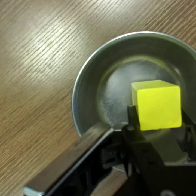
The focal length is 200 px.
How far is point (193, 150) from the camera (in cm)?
11.0
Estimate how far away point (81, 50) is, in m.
0.211
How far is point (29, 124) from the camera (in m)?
0.225
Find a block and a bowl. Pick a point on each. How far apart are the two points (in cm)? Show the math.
Block: at (159, 108), depth ≈ 14.1 cm
Bowl: at (116, 89), depth ≈ 21.0 cm
Offset across the image ≈ 3.6 cm
Depth offset = 21.0 - 14.1 = 6.9 cm
Straight-line distance = √(offset across the image² + depth offset²) = √(3.6² + 6.9²) = 7.8 cm
